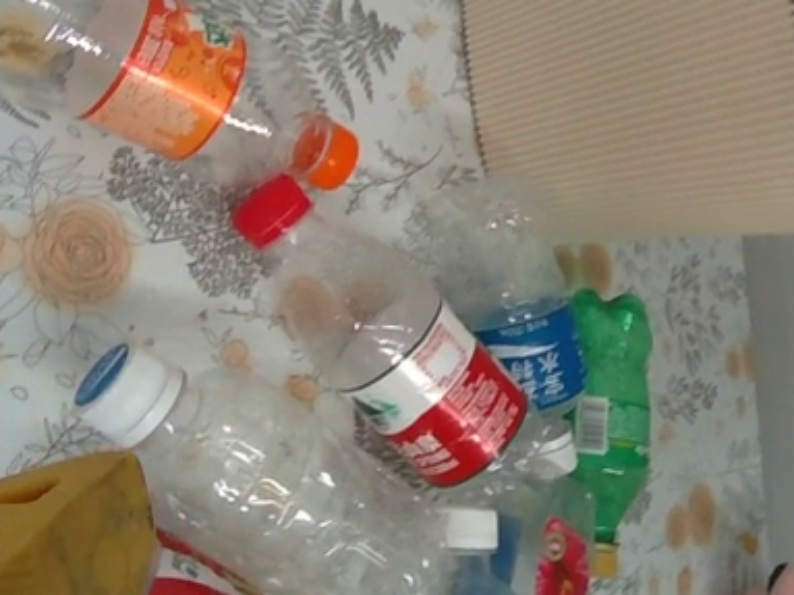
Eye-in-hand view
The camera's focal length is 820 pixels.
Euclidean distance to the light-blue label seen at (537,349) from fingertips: 32.6 centimeters.
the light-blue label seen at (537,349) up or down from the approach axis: Down.
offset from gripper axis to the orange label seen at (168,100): Left 10.7 centimeters / down 2.4 centimeters.
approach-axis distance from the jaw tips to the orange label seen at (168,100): 20.1 centimeters.
